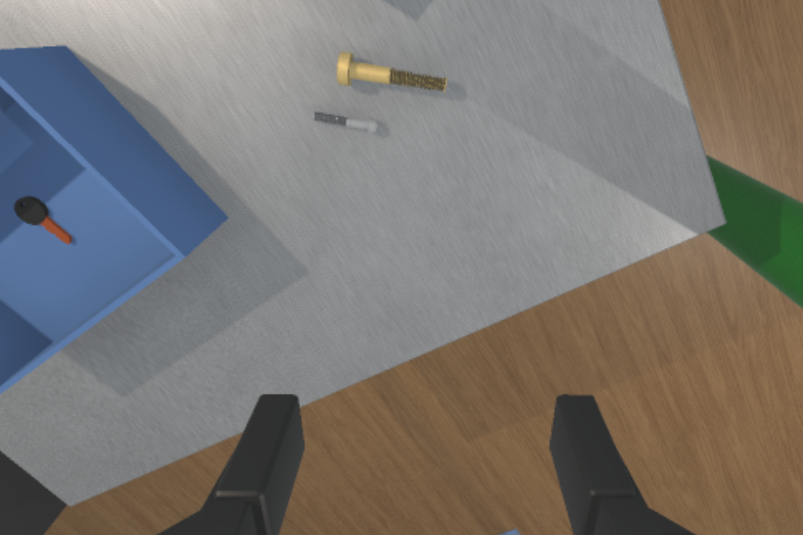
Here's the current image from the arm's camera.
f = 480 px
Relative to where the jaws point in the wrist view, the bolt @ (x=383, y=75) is 48 mm up.
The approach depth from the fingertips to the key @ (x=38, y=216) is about 239 mm.
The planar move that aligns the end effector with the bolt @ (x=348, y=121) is 52 mm left and 20 mm up.
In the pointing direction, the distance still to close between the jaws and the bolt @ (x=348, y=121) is 233 mm.
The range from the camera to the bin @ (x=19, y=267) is 351 mm.
